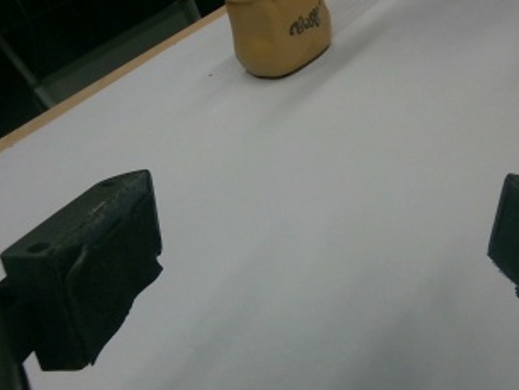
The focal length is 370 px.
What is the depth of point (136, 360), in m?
0.154
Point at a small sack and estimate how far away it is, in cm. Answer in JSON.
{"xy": [279, 27], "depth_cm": 27.2}
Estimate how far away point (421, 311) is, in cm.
13.8
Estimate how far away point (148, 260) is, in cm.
9.0
